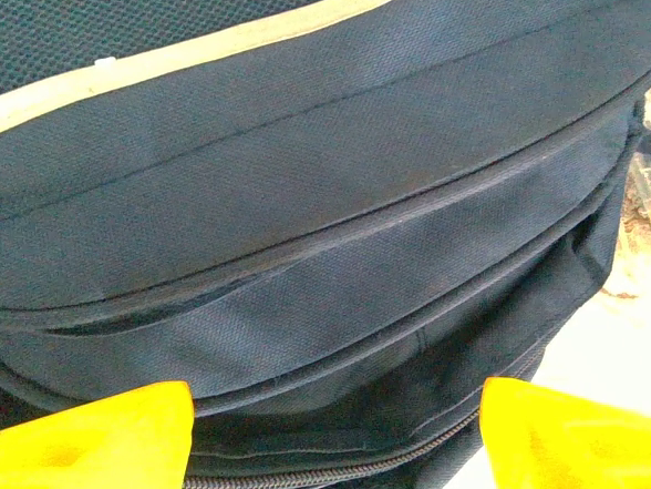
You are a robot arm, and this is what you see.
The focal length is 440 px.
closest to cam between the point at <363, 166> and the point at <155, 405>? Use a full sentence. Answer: Depth-wise, of the point at <363, 166> and the point at <155, 405>, the nearer is the point at <155, 405>.
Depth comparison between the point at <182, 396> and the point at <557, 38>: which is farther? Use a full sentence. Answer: Of the point at <182, 396> and the point at <557, 38>, the one with the larger depth is the point at <557, 38>.
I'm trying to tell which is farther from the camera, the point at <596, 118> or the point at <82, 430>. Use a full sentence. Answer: From the camera's viewpoint, the farther of the point at <596, 118> and the point at <82, 430> is the point at <596, 118>.
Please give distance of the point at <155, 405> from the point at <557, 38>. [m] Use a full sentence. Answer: In the real scene, the point at <155, 405> and the point at <557, 38> are separated by 0.155m, point to point.
